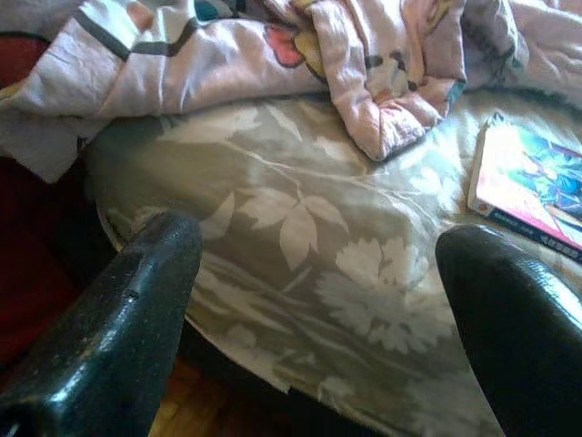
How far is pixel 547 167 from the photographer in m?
0.358

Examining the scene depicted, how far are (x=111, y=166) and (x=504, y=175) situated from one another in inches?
13.71

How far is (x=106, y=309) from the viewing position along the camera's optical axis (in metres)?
0.060

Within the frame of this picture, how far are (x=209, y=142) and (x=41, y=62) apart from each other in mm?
120

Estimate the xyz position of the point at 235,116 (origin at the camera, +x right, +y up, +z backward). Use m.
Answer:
(-0.049, 0.087, -0.313)

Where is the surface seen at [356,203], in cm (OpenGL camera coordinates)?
(5.0, 1.3, -29.4)

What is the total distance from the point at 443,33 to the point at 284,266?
0.888ft

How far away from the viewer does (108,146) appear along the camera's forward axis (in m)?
0.309

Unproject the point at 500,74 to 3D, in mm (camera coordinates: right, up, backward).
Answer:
(248, 175, -442)

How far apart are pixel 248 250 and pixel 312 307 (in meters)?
0.074

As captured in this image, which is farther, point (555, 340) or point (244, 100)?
point (244, 100)

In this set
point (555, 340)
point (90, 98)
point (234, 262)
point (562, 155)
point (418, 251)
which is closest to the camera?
point (555, 340)

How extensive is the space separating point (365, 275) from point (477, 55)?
0.315 meters

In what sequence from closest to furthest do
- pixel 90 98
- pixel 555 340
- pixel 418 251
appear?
pixel 555 340, pixel 90 98, pixel 418 251

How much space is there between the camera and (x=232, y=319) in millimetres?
378

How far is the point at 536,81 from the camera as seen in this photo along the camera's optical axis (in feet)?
1.456

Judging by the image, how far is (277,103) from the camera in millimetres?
334

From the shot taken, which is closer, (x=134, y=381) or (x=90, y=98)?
(x=134, y=381)

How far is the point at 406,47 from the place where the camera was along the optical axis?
363 millimetres

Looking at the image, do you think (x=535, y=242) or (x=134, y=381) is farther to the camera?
(x=535, y=242)

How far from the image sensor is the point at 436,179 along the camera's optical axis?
324mm

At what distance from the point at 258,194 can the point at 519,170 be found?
0.799ft

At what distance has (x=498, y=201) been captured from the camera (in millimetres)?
304
